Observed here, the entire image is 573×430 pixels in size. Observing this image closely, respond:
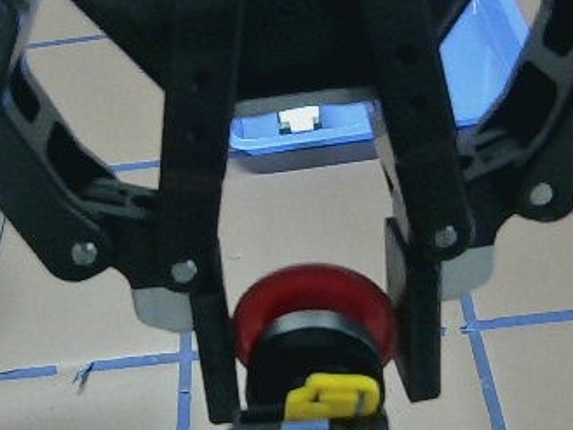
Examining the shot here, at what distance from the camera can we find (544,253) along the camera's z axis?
706 mm

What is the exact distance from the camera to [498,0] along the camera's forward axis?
2.882 feet

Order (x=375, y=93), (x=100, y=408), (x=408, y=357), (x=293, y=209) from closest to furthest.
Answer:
(x=375, y=93) < (x=408, y=357) < (x=100, y=408) < (x=293, y=209)

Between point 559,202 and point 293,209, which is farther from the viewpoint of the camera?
point 293,209

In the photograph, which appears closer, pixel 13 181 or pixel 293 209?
pixel 13 181

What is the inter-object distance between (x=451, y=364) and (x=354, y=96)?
0.528 meters

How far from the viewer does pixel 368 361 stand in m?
0.161

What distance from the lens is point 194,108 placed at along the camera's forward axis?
0.140 m

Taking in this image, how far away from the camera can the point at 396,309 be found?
0.185 meters

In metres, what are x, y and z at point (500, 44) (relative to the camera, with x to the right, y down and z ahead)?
(0.227, -0.181, 0.883)

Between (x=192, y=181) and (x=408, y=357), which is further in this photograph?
(x=408, y=357)

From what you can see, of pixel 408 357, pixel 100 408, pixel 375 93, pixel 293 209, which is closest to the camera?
pixel 375 93

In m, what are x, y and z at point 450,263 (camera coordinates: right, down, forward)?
(0.034, 0.010, 0.169)

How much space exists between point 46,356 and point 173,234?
575 millimetres

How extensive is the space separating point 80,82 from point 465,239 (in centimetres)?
84.5

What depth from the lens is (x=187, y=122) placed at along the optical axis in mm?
142

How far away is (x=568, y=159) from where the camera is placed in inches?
6.25

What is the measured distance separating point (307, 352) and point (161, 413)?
508 millimetres

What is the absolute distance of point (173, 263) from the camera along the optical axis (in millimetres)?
162

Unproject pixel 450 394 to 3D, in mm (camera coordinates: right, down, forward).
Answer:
(126, 138, 625)

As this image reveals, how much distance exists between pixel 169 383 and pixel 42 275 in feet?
0.599

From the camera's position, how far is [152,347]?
0.685 m

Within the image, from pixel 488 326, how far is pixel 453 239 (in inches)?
20.54
